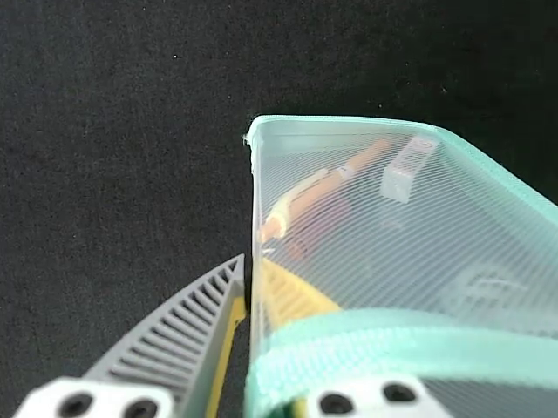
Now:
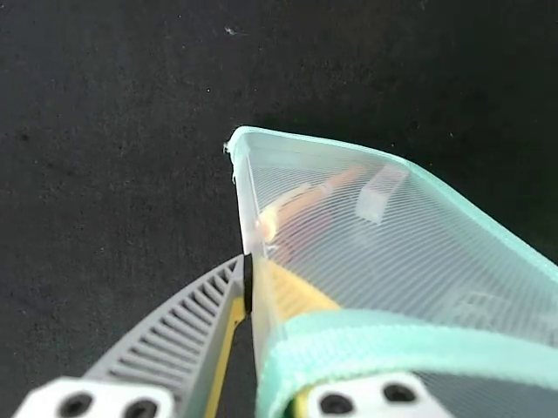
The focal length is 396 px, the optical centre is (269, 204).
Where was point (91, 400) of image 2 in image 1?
on the gripper
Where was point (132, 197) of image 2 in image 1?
[102, 179]
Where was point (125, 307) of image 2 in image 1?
[106, 297]
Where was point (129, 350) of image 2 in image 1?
on the gripper
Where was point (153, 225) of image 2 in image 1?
[128, 208]
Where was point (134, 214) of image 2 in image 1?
[106, 198]
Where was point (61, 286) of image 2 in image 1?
[36, 279]
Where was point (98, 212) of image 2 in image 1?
[67, 198]
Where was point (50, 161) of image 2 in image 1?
[10, 145]
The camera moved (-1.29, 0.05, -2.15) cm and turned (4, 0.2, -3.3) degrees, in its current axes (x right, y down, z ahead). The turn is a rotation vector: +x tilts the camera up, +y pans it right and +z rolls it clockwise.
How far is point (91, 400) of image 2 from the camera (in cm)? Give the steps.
Match in image 1: it moves with the camera, so can't triangulate
Depth ≈ 7.3 cm
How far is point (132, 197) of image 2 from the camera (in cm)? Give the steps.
Match in image 1: (102, 179)
Lens distortion: small
Corrected for the turn = (102, 179) rotated by (-4, -0.2, 3.3) degrees = (102, 197)
Disparity in x = 102 − 132 = -30 px
Pixels from centre = 102 − 269 = -167 px
Depth = (focal length × move right − pixels from centre × move ahead) / disparity = (396 × (-1.29) − (-167) × (-2.15)) / (-30) = (-510.84 − 359.05) / (-30) = -869.89 / (-30) = 29.0 cm
